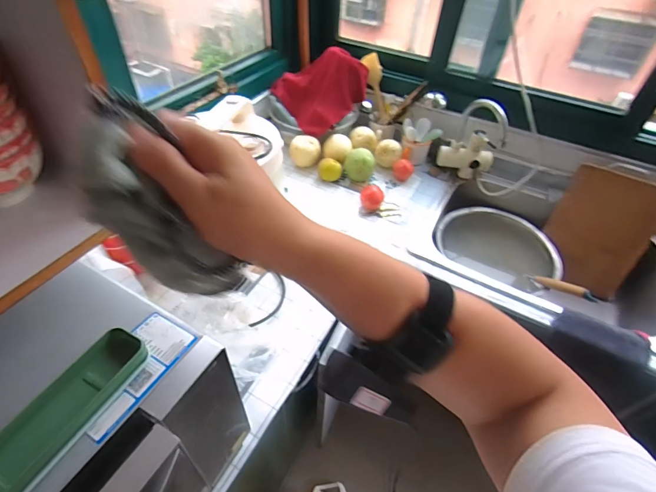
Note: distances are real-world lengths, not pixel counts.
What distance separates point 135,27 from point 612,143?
1.342m

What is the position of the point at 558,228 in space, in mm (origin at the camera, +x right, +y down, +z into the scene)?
(727, -57, 1164)

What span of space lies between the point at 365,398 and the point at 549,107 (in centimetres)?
118.0

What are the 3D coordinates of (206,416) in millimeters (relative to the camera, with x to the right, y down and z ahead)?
(-142, 201, 434)

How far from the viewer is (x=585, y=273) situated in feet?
3.688

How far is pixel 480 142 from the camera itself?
1.051m

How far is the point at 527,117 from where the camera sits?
1025mm

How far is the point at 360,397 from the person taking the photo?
0.250 metres

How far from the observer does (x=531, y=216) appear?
3.650 feet

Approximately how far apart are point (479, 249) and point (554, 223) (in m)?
0.273

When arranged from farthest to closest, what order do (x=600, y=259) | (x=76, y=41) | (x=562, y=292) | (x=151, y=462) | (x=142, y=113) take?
(x=600, y=259) → (x=562, y=292) → (x=151, y=462) → (x=76, y=41) → (x=142, y=113)

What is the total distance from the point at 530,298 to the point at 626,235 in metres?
0.407

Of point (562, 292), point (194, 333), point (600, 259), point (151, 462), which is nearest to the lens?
point (151, 462)

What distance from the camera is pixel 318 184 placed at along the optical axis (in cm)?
108.6

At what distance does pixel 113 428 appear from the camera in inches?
13.37

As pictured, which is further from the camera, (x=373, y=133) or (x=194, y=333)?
(x=373, y=133)

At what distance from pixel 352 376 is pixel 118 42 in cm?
82.0

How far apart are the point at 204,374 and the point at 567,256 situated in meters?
1.190

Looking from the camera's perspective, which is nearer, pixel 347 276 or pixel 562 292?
pixel 347 276

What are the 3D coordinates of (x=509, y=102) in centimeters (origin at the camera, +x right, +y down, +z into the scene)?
(50.9, -40.2, 103.5)

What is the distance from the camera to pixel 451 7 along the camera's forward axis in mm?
973

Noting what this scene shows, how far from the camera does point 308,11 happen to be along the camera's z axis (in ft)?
3.749

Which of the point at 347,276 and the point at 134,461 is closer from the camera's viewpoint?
the point at 347,276
